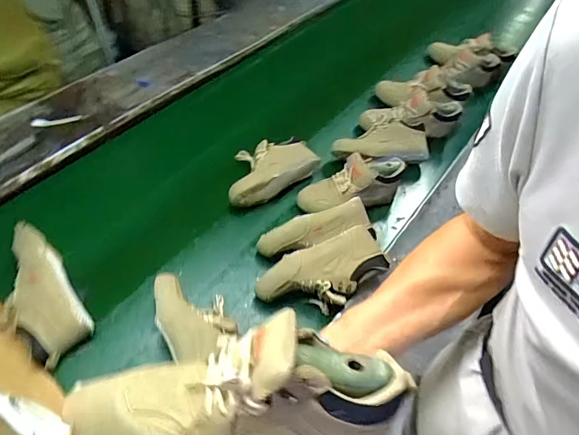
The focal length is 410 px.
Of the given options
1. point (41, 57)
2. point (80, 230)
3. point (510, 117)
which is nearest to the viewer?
point (510, 117)

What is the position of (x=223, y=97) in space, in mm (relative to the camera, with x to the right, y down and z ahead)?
(-231, -420, 1411)

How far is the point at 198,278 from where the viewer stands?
92.0cm

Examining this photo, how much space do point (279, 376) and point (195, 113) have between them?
115.3cm

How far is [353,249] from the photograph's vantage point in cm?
86.0

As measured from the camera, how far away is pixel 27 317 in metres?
0.740

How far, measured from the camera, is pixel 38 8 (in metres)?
1.740

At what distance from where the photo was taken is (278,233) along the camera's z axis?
3.015ft

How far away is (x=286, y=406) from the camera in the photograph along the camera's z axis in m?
0.342

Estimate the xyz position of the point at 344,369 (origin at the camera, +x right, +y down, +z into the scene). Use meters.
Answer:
(0.048, 0.133, 0.368)

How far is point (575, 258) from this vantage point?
24.9 centimetres

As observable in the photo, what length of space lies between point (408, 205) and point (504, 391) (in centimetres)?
73.4

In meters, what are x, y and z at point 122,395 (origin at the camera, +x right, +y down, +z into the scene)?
(-0.154, 0.164, 0.375)

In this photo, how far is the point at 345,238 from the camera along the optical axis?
0.874 meters

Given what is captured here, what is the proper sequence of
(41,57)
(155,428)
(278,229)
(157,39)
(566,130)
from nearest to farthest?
(566,130) < (155,428) < (278,229) < (41,57) < (157,39)

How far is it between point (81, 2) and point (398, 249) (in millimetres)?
1991

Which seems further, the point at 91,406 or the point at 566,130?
the point at 91,406

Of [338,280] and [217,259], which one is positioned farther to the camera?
[217,259]

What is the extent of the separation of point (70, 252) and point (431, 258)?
108.0 cm

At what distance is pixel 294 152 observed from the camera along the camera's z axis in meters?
1.071

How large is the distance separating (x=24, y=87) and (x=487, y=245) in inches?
69.48

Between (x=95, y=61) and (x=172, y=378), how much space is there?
1994 mm

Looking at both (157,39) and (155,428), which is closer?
(155,428)
